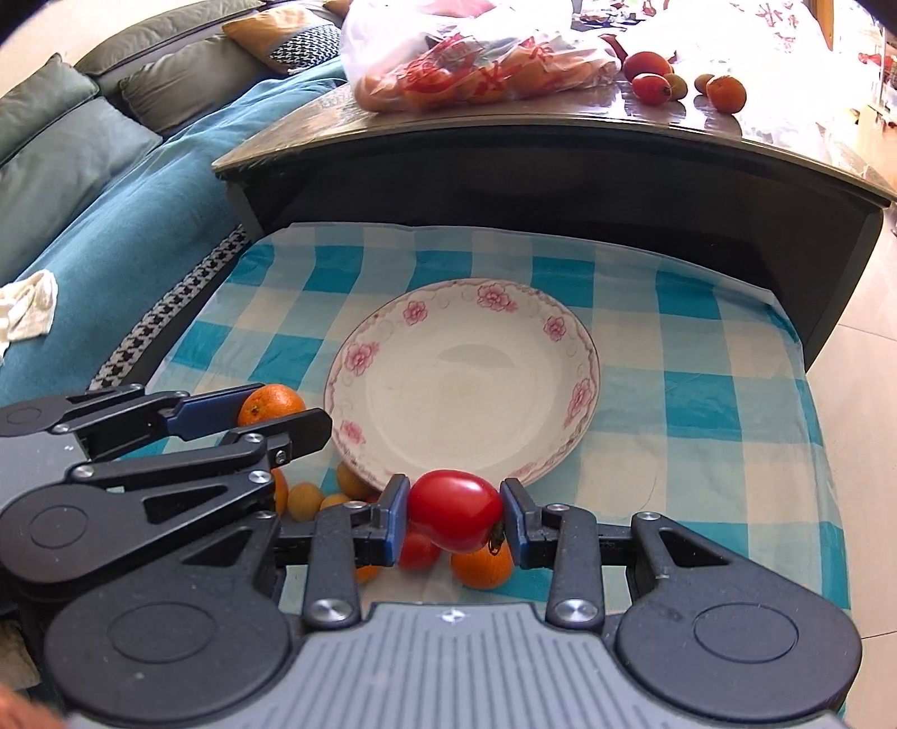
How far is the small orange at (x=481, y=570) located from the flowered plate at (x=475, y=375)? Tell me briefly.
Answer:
Somewhere around 0.14 m.
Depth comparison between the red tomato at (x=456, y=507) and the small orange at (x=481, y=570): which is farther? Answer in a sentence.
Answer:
The small orange is further away.
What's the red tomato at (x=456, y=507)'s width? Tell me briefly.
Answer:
Somewhere near 0.03 m.
